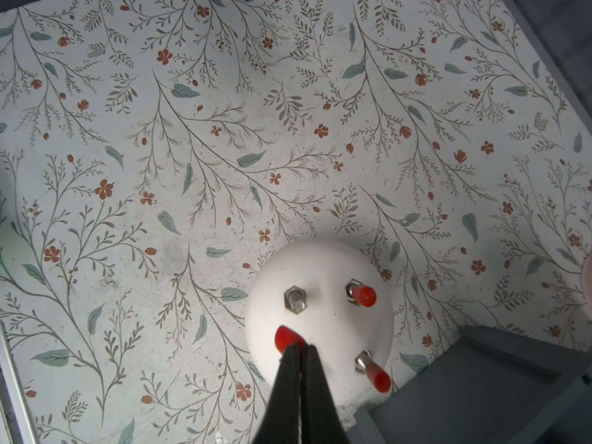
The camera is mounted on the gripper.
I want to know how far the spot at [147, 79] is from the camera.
The spot at [147, 79] sits about 0.296 metres away.

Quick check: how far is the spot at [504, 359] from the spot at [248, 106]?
Just about 0.350 metres.

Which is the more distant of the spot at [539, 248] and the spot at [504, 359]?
I think the spot at [539, 248].

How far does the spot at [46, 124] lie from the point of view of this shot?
Looks like 0.281 metres.

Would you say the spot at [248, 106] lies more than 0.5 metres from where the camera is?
no

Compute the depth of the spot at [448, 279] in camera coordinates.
That's 0.281 metres.

